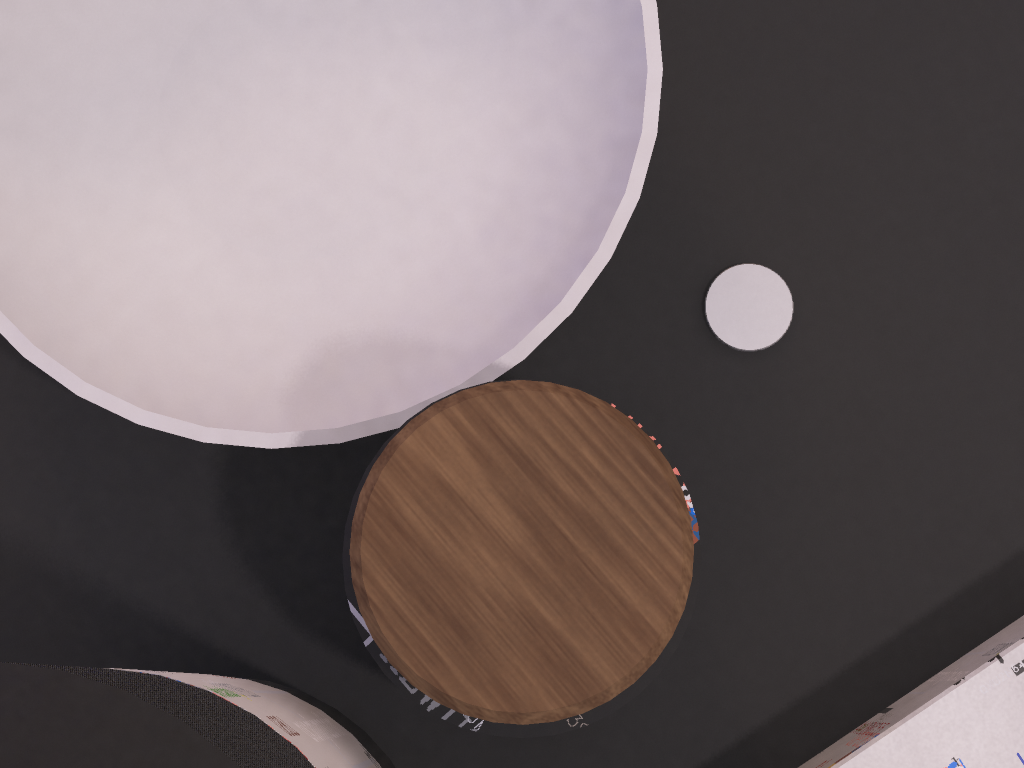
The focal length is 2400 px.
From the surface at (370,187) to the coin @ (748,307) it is 8.5 cm.
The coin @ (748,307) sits 51.2 cm from the camera.
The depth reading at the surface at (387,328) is 50.1 cm.
